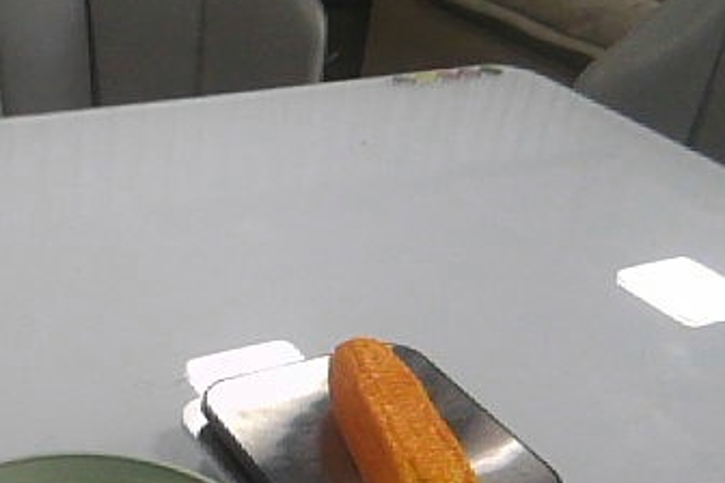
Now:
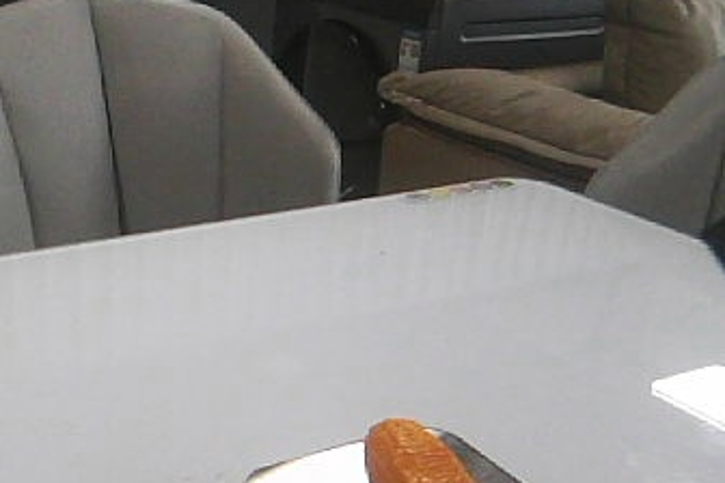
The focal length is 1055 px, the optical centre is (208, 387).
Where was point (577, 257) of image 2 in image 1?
[560, 158]
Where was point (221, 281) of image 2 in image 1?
[194, 164]
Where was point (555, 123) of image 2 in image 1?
[551, 2]
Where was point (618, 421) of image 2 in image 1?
[585, 340]
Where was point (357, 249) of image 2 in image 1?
[337, 136]
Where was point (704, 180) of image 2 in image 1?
[697, 80]
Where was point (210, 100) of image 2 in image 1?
out of view
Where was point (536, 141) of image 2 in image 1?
[530, 19]
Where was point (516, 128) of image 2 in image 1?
[511, 3]
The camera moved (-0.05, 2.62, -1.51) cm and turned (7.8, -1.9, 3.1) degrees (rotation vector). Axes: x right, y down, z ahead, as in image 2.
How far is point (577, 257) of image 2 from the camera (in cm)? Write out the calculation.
Match in image 1: (560, 158)
Lens distortion: small
Without the rotation = (560, 158) rotated by (-7.8, 1.9, -3.1) degrees = (582, 284)
Disparity in y = 284 - 257 = 27 px
Pixels from centre = 284 - 387 = -103 px
Depth = (focal length * move down - pixels from centre * move ahead) / disparity = (1055 * 2.62 - (-103) * (-1.51)) / 27 = (2764.1 - 155.53) / 27 = 2608.57 / 27 = 96.6 cm
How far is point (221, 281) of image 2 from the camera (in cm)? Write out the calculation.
Match in image 1: (194, 164)
Lens distortion: small
Without the rotation = (194, 164) rotated by (-7.8, 1.9, -3.1) degrees = (221, 311)
Disparity in y = 311 - 281 = 30 px
Pixels from centre = 311 - 387 = -76 px
Depth = (focal length * move down - pixels from centre * move ahead) / disparity = (1055 * 2.62 - (-76) * (-1.51)) / 30 = (2764.1 - 114.76) / 30 = 2649.34 / 30 = 88.3 cm
